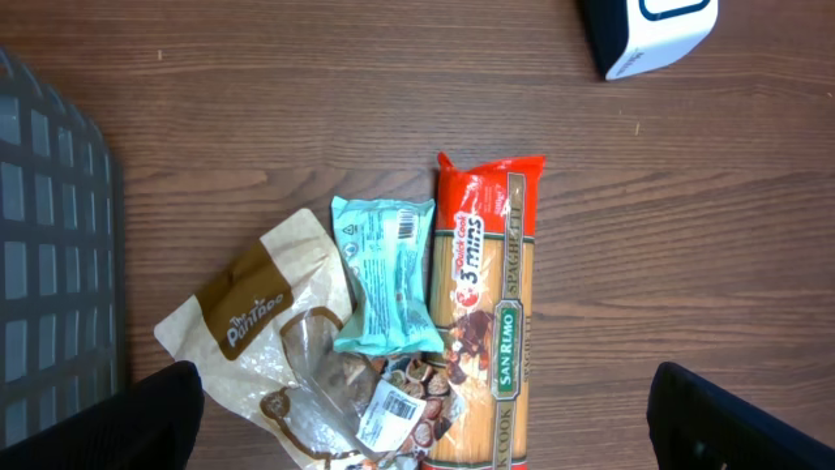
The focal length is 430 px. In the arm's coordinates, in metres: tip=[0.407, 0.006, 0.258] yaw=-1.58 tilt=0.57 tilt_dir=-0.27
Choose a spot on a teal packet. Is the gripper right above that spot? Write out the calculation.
Teal packet: pixel (381, 227)
Spot straight below the gripper: (369, 309)
Offset right in the picture ≈ 0.008 m
Offset up in the picture ≈ 0.063 m
Picture right, in the arm's axes = (cos(yaw), sin(yaw)) = (cos(-1.58), sin(-1.58)) = (-0.009, -1.000)
Picture up, in the arm's axes = (-sin(yaw), cos(yaw)) = (1.000, -0.009)
Move = offset right · picture right + offset up · picture up = 0.008 · (-0.009, -1.000) + 0.063 · (1.000, -0.009) = (0.063, -0.009) m
Target = tip + move = (0.407, 0.006) + (0.063, -0.009) = (0.470, -0.003) m
Length of the move = √(0.063² + (-0.009)²) = 0.064 m
Lined up (within 0.02 m)? 0.064 ≥ 0.02, so no
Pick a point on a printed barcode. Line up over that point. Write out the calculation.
Printed barcode: pixel (398, 406)
Spot straight below the gripper: (369, 309)
Offset right in the picture ≈ 0.022 m
Offset up in the picture ≈ -0.070 m
Picture right, in the arm's axes = (cos(yaw), sin(yaw)) = (cos(-1.58), sin(-1.58)) = (-0.009, -1.000)
Picture up, in the arm's axes = (-sin(yaw), cos(yaw)) = (1.000, -0.009)
Move = offset right · picture right + offset up · picture up = 0.022 · (-0.009, -1.000) + (-0.070) · (1.000, -0.009) = (-0.070, -0.021) m
Target = tip + move = (0.407, 0.006) + (-0.070, -0.021) = (0.337, -0.015) m
Length of the move = √((-0.070)² + (-0.021)²) = 0.073 m
Lined up before the move (within 0.02 m)? 0.073 ≥ 0.02, so no
